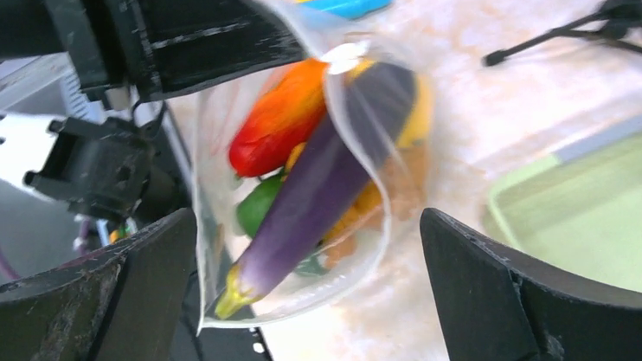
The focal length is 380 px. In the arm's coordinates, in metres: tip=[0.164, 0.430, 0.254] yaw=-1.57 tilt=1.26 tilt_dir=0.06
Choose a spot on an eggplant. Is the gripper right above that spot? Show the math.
Eggplant: pixel (327, 179)
Spot straight below the gripper: (357, 276)
Error right in the picture ≈ -0.003 m
Error up in the picture ≈ 0.040 m
Picture right, in the arm's axes = (cos(yaw), sin(yaw)) = (cos(-1.57), sin(-1.57)) = (0.001, -1.000)
Picture up, in the arm's axes = (-sin(yaw), cos(yaw)) = (1.000, 0.001)
Move = error right * picture right + error up * picture up = -0.003 * (0.001, -1.000) + 0.040 * (1.000, 0.001) = (0.040, 0.003) m
Goal = tip + move = (0.164, 0.430) + (0.040, 0.003) = (0.204, 0.433) m
Length of the move = sqrt(0.040^2 + 0.003^2) = 0.040 m
Lined up (within 0.02 m)? 0.040 >= 0.02, so no
